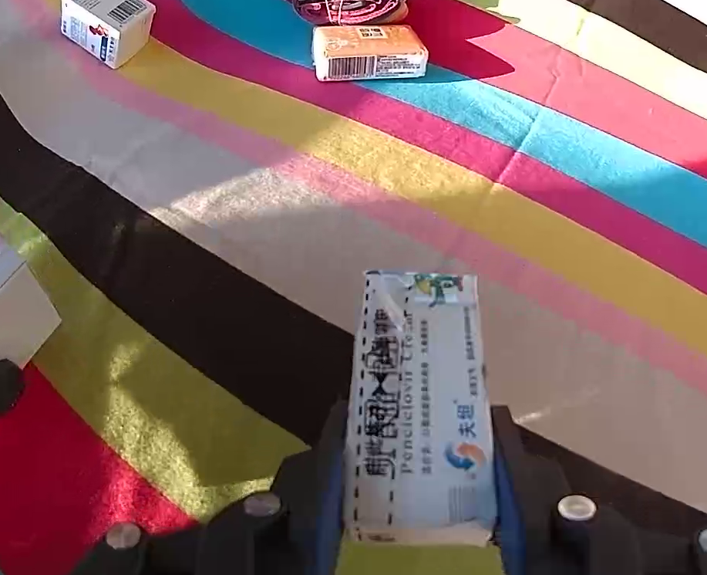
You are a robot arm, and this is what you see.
### Work out how far the spot at column 165, row 120 is from the camera's viewpoint. [inches]
10.4

### Check whether the distance from the camera to the spot at column 387, row 147 exceeds 5 inches.
yes

### The spot at column 430, row 12 — depth in inches?
13.2

### I'm wondering how far the spot at column 604, row 258 is from the spot at column 233, row 8. [inches]
13.5

### Pick the farther one: the spot at column 233, row 8 or the spot at column 604, row 258.
spot at column 233, row 8

### Depth of the spot at column 22, row 247 from the viewer in inches?
7.6

### Estimate the distance from the camera to the spot at column 366, row 221. [inches]
8.7

